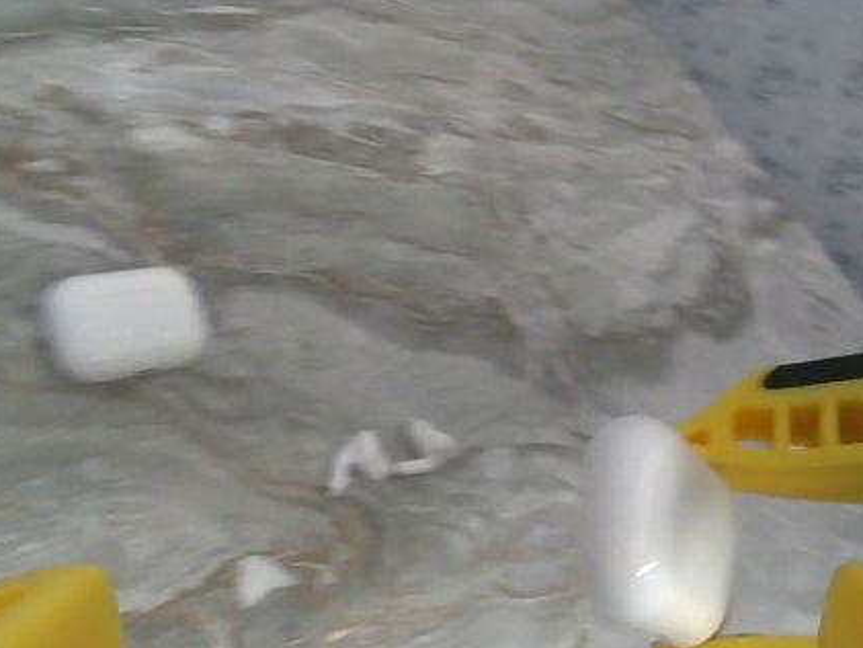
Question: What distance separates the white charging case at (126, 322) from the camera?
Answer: The white charging case at (126, 322) sits about 12.3 inches away.

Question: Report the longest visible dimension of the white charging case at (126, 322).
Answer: I'd put the white charging case at (126, 322) at 2.4 inches.

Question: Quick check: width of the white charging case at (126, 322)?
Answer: Looks like 1.6 inches.

